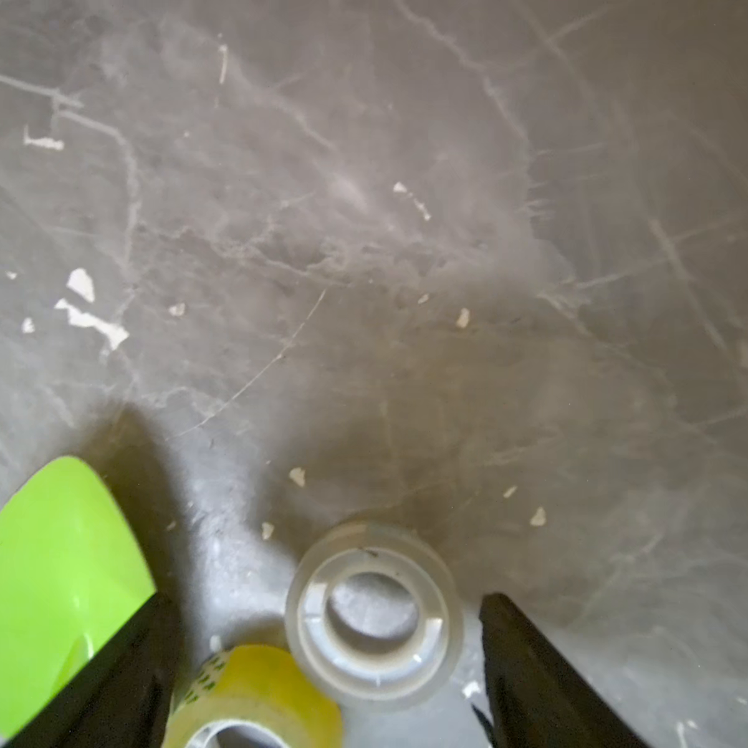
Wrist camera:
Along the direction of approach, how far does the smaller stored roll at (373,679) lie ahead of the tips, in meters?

~0.01 m.

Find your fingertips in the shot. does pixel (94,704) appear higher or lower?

Lower.

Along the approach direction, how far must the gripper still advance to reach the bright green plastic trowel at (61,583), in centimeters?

~2 cm.

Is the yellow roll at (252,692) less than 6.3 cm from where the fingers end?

Yep.

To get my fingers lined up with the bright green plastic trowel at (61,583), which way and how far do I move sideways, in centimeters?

Left by 8 cm.

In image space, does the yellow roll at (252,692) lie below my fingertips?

Yep.

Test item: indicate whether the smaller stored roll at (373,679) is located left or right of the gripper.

Right.

